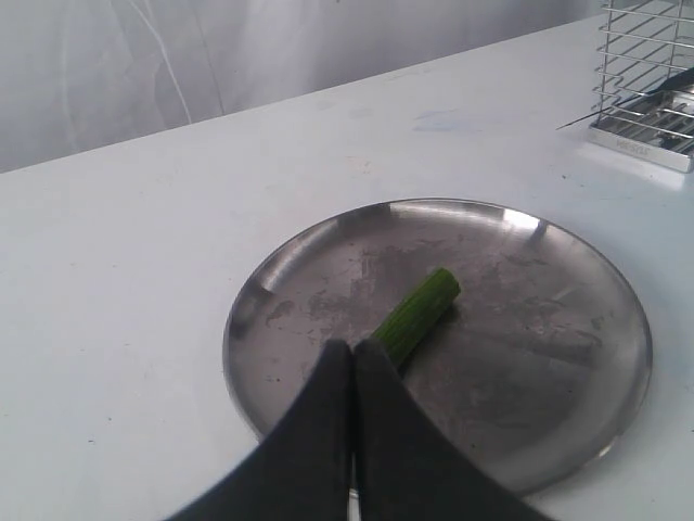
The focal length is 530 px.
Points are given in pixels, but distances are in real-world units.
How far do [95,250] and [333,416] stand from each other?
1.428 ft

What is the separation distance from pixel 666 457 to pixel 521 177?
10.98 inches

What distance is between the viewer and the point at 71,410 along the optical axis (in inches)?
12.41

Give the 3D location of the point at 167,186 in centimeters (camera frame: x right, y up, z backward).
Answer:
(-18.4, 5.2, -55.5)

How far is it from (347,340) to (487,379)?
8.7cm

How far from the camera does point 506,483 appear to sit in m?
0.24

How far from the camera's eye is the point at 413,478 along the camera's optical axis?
2.66 inches

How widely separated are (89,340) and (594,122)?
49.0 centimetres

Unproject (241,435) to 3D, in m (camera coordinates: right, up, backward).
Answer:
(-0.056, -0.107, -0.288)

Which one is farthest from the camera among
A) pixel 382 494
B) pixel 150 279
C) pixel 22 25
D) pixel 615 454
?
pixel 22 25

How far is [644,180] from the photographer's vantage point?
17.94 inches

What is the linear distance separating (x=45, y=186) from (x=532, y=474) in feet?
1.85

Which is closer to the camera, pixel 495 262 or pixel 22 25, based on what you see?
pixel 495 262

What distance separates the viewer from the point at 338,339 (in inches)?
13.35

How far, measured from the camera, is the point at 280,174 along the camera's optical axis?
54.6 centimetres

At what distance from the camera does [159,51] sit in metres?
0.69

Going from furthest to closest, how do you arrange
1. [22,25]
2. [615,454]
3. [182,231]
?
[22,25], [182,231], [615,454]

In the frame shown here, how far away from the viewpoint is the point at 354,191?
1.631 ft

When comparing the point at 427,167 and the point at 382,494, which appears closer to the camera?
the point at 382,494

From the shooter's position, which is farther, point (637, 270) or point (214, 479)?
point (637, 270)

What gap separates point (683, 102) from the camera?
55.7cm

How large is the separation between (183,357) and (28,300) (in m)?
0.16

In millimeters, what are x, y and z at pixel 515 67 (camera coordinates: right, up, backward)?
(228, 225, -719)
